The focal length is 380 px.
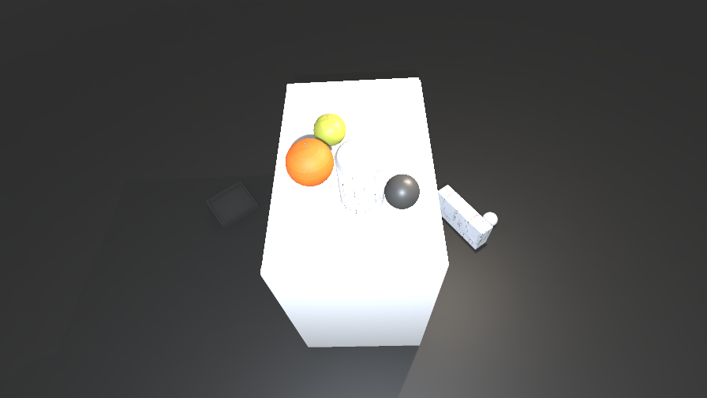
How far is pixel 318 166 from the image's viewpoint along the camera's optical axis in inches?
24.02

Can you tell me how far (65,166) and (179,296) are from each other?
0.73 metres

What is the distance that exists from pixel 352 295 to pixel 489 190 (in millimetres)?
720

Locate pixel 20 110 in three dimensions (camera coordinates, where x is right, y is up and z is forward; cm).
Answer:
(-135.3, 36.0, 154.6)

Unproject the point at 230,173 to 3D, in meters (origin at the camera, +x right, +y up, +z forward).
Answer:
(-0.418, 0.087, 1.299)

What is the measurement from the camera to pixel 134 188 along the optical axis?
1287 mm

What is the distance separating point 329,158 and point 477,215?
580 millimetres

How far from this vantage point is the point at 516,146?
1.29 meters

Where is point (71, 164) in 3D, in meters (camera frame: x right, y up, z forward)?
(-1.009, 0.123, 1.363)

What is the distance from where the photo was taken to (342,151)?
22.04 inches

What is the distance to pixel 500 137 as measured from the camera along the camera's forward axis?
4.335 feet

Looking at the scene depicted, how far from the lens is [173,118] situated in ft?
4.81

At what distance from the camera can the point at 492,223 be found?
3.612 feet

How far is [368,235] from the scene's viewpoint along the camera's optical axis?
0.60 metres

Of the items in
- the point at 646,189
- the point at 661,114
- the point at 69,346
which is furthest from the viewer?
the point at 661,114

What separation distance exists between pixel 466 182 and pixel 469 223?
225 millimetres

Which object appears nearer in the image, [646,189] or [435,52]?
[646,189]

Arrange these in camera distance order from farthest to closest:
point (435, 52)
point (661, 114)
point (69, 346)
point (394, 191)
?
1. point (435, 52)
2. point (661, 114)
3. point (69, 346)
4. point (394, 191)

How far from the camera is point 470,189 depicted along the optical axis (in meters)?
1.21

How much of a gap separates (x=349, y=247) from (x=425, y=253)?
0.382 feet

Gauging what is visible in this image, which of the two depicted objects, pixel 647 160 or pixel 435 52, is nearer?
pixel 647 160

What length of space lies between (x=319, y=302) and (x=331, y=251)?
14.3 cm
